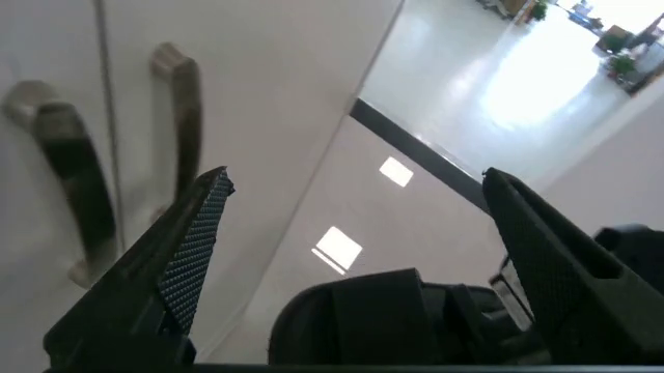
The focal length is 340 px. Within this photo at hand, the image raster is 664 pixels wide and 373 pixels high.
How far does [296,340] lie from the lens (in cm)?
26.5

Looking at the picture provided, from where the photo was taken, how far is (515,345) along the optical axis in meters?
0.239

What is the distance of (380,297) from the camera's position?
0.275 metres

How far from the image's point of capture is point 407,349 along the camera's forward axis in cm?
24.8

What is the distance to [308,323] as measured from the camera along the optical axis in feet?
0.897

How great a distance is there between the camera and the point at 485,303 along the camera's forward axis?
28.6 centimetres

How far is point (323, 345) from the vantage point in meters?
0.265

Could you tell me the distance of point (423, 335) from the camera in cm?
25.5

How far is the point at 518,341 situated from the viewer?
0.782ft
